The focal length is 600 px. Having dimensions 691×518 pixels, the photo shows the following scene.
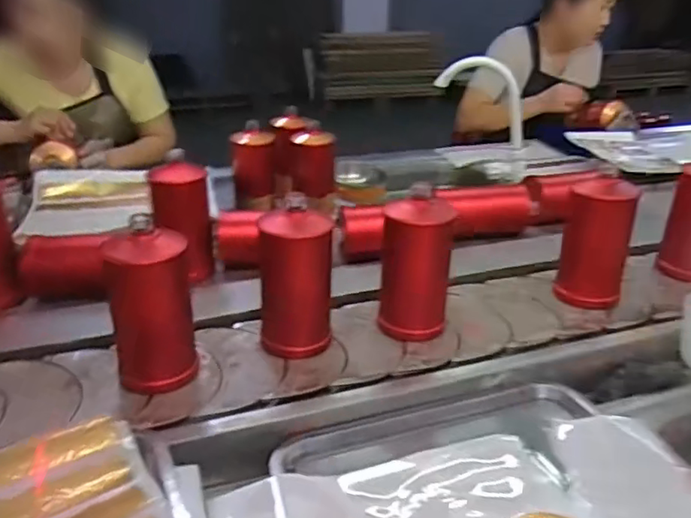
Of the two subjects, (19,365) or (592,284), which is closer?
(19,365)

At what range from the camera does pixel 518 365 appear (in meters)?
0.714

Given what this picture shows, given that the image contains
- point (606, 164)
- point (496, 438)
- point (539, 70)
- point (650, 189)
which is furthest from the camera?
point (539, 70)

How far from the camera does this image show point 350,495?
1.824 ft

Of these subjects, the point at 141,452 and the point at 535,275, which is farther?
the point at 535,275

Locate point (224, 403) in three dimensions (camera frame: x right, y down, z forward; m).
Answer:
(-0.130, 0.156, 0.647)

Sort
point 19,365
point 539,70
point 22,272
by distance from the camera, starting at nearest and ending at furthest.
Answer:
point 19,365, point 22,272, point 539,70

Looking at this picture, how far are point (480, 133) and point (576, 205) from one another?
94.3cm

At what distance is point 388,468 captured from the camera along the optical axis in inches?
23.71

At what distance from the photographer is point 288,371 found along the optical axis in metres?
0.701

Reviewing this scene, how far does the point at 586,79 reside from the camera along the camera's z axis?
1.789 meters

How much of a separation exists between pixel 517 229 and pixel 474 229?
7.6 centimetres

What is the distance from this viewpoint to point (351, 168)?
147.1cm

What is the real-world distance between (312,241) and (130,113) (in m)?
0.945

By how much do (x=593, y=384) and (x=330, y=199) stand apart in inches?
25.58

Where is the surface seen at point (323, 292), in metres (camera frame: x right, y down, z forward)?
(-0.027, 0.040, 0.714)

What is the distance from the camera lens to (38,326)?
2.731 ft

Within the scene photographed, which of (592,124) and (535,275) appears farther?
(592,124)

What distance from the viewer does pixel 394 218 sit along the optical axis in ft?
2.389

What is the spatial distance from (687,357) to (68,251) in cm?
85.5

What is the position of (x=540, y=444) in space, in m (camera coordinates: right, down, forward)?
(0.199, 0.190, 0.616)

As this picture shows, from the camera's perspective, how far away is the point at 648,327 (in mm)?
766

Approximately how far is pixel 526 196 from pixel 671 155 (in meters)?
0.636
